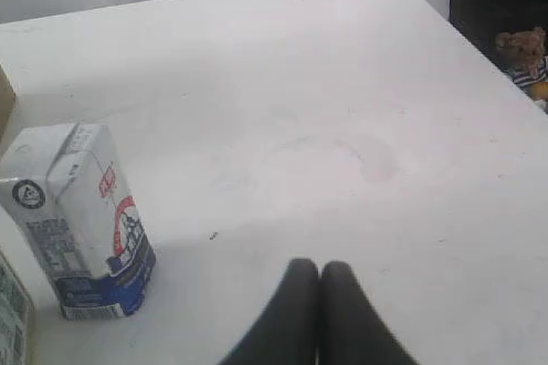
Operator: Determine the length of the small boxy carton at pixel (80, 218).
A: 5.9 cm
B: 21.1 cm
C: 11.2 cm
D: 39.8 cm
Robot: C
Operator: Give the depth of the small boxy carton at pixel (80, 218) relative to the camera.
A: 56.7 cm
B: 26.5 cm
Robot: B
